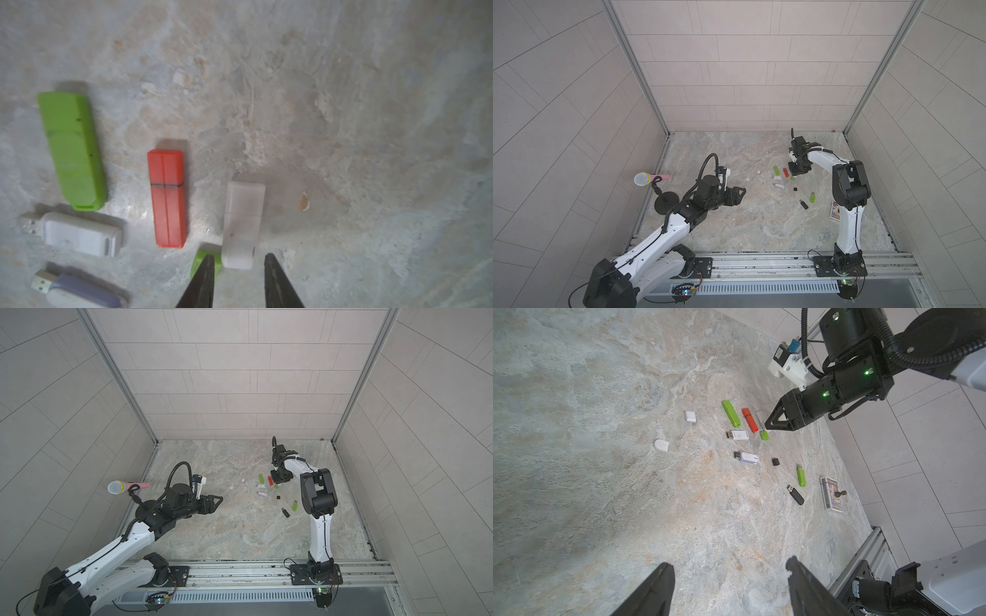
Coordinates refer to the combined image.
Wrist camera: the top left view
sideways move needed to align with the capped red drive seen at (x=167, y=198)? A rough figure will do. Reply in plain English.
The arm's lateral step to align the jaws with the capped red drive seen at (x=167, y=198) is 4 cm left.
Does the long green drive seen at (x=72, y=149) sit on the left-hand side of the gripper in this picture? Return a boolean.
True
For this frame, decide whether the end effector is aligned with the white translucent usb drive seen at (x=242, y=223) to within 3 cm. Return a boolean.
True
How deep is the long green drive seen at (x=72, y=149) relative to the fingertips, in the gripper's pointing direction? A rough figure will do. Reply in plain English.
The approach-axis offset between the TCP and the long green drive seen at (x=72, y=149) is 2 cm.
